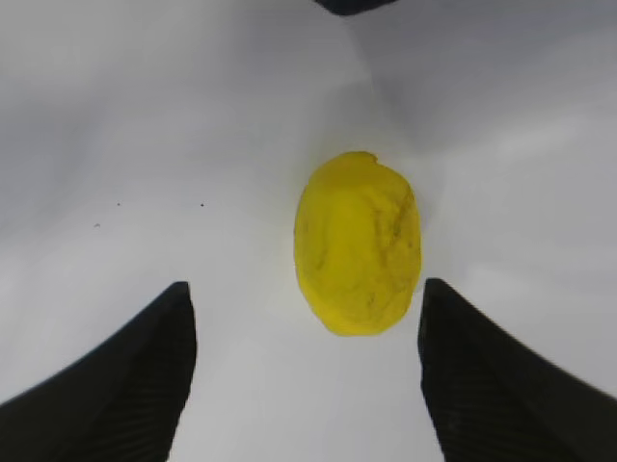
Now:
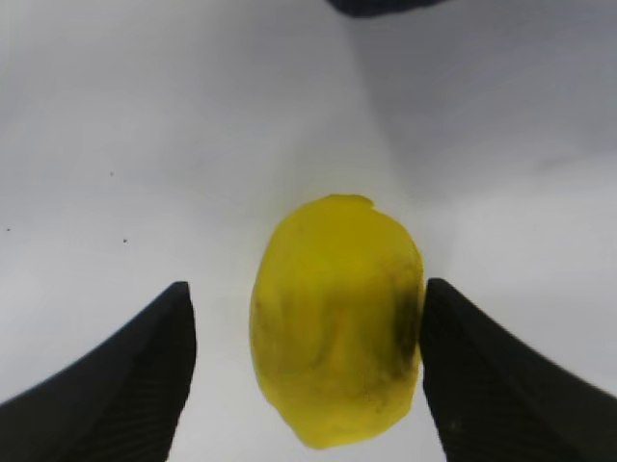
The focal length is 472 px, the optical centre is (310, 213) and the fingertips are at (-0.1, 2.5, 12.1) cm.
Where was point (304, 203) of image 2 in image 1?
[326, 160]
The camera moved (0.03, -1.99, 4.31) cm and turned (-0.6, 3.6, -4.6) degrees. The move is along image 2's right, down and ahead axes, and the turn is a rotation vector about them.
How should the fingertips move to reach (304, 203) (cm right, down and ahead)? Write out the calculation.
In image 1: (326, 160)
Lens distortion: small
Without the rotation = (326, 160) rotated by (0.6, -3.6, 4.6) degrees = (301, 155)
Parallax in y = 155 - 203 = -48 px
Pixels from centre = 155 - 213 = -58 px
Depth = (focal length × move down - pixels from centre × move ahead) / parallax = (472 × (-1.99) - (-58) × 4.31) / (-48) = (-939.28 - (-249.98)) / (-48) = -689.3 / (-48) = 14.4 cm
Right of the camera = (x - centre x) × depth / focal length = (304 - 310) × 14.4 / 472 = -0.2 cm
Down from the camera = (y - centre y) × depth / focal length = (203 - 213) × 14.4 / 472 = -0.3 cm
From the fingertips = (right, down, depth) - fingertips = (-0.2, -0.3, 14.4) - (-0.1, 2.5, 12.1) = (-0.1, -2.8, 2.3) cm
Between the fingers? no
